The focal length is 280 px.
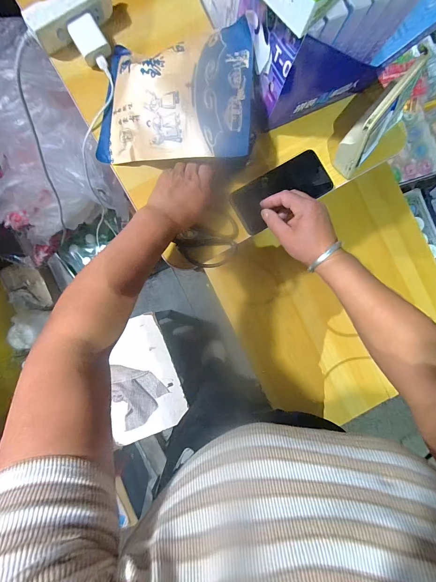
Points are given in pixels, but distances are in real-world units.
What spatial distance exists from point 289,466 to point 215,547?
7.3 cm

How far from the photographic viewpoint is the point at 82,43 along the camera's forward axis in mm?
411

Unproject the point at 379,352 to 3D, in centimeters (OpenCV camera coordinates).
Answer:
(18.7, 7.1, 31.9)

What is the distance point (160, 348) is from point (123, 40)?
66.3cm

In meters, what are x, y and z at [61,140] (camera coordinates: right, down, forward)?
(-0.373, -0.359, 0.661)

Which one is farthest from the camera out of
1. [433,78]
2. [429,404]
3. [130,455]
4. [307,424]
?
[433,78]

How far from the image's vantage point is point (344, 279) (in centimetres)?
34.0

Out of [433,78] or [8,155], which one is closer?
[8,155]

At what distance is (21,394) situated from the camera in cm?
22.5

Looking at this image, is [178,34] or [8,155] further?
[8,155]

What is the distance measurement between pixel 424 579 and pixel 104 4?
0.693m

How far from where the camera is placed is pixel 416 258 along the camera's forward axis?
0.754 metres

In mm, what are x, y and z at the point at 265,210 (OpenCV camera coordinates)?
(67, -115, 396)

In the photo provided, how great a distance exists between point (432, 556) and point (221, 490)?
12.4cm

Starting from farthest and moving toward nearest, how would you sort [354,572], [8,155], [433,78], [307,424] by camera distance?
[433,78] → [8,155] → [307,424] → [354,572]

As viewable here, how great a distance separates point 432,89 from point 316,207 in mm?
1457

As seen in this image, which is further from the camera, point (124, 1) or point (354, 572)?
point (124, 1)

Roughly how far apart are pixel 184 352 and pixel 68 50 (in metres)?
0.995

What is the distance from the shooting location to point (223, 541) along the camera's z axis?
6.30 inches

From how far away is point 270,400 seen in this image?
0.695m

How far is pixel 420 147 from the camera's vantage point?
3.773 ft

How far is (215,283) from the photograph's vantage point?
713 mm

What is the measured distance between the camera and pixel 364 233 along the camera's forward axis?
76.6cm
